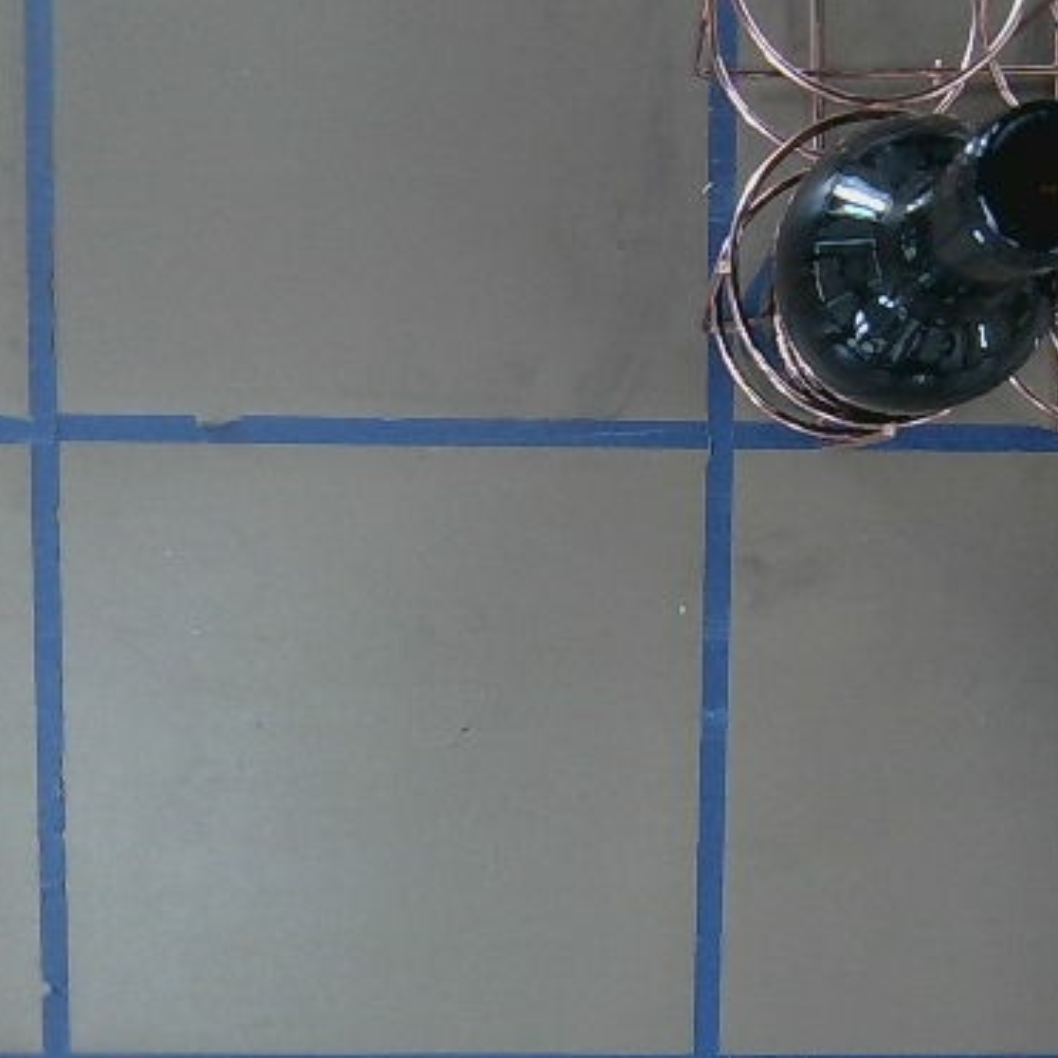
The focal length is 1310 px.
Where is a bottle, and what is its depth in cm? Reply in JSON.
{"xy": [942, 314], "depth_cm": 30.0}
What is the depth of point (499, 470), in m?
0.48
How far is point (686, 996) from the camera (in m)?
0.50
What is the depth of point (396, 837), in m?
0.49
